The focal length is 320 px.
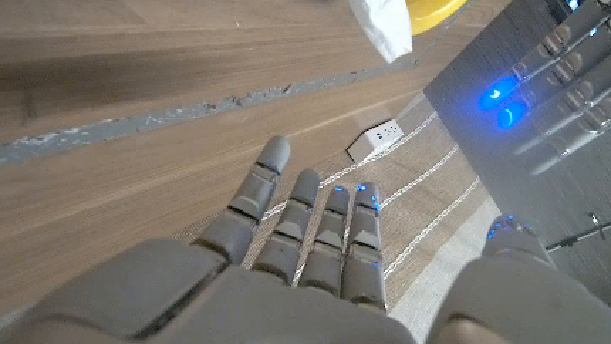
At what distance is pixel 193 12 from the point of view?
0.203 m

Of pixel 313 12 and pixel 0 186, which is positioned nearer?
pixel 0 186

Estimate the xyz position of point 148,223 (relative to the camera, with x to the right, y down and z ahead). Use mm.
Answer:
(-180, 58, 394)

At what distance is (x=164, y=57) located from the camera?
21.5cm

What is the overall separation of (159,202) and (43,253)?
4.03 inches

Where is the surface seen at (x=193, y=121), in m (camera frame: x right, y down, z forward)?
(-0.092, -0.037, 0.290)

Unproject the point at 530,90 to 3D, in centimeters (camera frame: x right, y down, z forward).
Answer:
(20.4, -6.8, 27.3)

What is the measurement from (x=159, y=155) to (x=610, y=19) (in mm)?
368

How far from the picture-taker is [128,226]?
0.367m

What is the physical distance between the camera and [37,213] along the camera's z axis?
253 millimetres

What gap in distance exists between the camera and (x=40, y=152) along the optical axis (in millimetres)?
212

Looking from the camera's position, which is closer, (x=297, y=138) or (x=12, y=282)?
(x=12, y=282)

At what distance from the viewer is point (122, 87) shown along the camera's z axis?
0.213m

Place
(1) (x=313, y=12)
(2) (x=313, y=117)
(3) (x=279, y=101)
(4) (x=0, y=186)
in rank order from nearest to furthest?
(4) (x=0, y=186) → (1) (x=313, y=12) → (3) (x=279, y=101) → (2) (x=313, y=117)

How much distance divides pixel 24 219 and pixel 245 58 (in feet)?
0.620

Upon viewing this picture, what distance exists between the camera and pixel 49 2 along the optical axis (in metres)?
0.154

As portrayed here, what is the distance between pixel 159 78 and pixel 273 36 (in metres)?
0.092

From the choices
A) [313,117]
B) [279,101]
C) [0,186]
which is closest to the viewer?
[0,186]

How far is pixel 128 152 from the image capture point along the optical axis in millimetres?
266

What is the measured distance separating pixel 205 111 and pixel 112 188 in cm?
9.7

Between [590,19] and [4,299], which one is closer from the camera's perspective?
[590,19]

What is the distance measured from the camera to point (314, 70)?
36.1 centimetres
